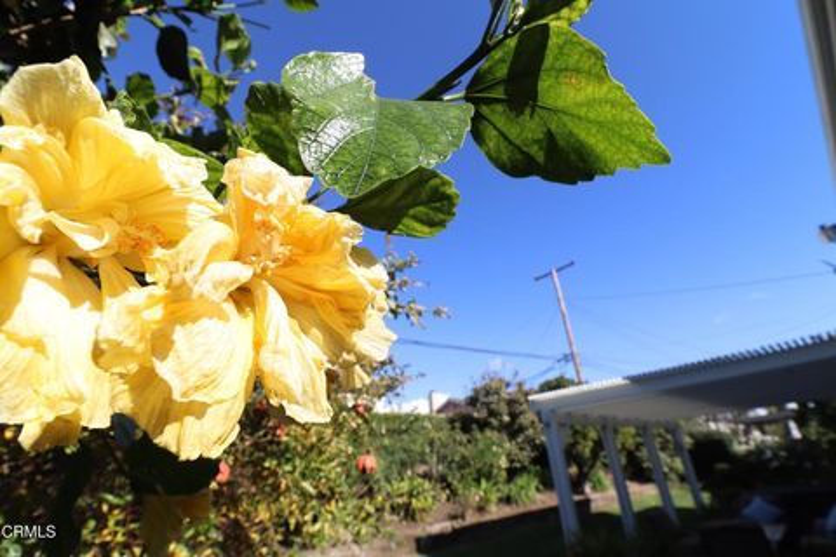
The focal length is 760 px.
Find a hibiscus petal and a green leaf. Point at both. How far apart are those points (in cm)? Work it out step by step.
Hibiscus petal: pixel (188, 416), depth ~ 26.5 cm
Green leaf: pixel (558, 110), depth ~ 35.1 cm
Offset in the image plane ~ 19.3 cm
Depth offset = 35.1 - 26.5 = 8.6 cm
Distance = sqrt(offset in the image plane**2 + depth offset**2) = sqrt(19.3**2 + 8.6**2) = 21.1 cm
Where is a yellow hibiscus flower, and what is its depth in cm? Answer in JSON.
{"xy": [242, 301], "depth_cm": 28.7}
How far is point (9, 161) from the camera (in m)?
0.26
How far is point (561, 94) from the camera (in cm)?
34.6
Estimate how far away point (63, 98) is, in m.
0.27
